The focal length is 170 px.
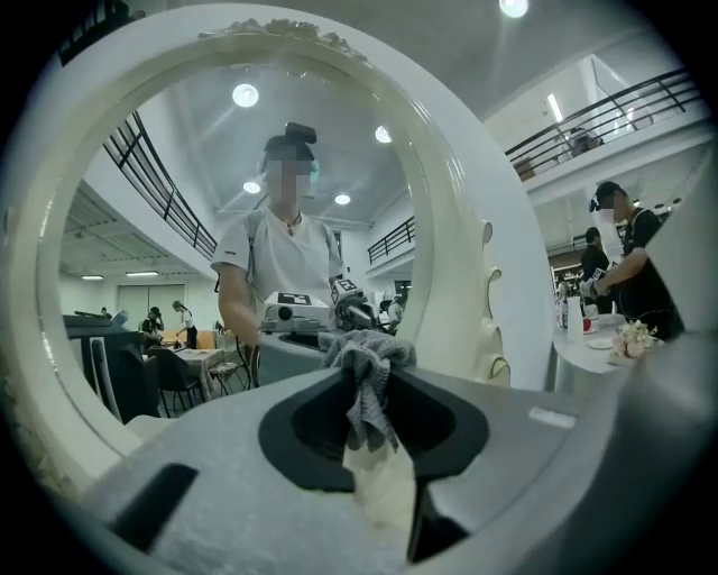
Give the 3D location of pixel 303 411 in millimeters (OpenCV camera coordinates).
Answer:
(-25, 54, 61)

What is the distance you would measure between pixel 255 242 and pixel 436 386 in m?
0.579

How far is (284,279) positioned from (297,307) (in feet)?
1.036

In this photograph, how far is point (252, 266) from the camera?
47.0 cm

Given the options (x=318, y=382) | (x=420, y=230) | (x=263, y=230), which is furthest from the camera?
(x=263, y=230)

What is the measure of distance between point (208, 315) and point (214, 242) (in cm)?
219.1

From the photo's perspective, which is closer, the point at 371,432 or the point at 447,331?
the point at 371,432

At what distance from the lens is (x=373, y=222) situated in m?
6.569

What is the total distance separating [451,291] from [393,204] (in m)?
6.216

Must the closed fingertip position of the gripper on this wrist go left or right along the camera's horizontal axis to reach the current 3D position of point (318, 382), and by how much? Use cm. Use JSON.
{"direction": "left", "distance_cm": 3.1}

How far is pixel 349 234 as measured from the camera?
20.907ft

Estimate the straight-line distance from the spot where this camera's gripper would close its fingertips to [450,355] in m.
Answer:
0.067

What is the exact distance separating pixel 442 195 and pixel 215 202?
6306 millimetres

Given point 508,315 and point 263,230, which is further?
point 263,230

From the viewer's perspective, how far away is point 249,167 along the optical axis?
3.230 m

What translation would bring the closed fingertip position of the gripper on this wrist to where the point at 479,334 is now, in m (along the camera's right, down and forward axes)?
(0.105, -0.007, 0.031)

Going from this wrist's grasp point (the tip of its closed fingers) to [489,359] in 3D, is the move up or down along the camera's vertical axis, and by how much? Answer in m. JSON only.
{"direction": "down", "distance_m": 0.031}

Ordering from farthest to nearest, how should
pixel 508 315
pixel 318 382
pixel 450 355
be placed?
1. pixel 508 315
2. pixel 450 355
3. pixel 318 382

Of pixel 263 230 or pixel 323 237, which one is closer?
pixel 263 230

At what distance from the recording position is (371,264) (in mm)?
6509

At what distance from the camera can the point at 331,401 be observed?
78 mm

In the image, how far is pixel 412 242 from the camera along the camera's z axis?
4.934 metres

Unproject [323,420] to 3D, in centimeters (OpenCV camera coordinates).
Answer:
(-1.9, 6.8, 7.1)

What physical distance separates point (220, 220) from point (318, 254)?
596.4 centimetres

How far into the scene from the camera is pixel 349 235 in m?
6.368

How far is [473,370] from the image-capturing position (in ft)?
0.455

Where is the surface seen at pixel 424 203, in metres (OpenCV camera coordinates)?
(0.076, -0.100, 0.189)
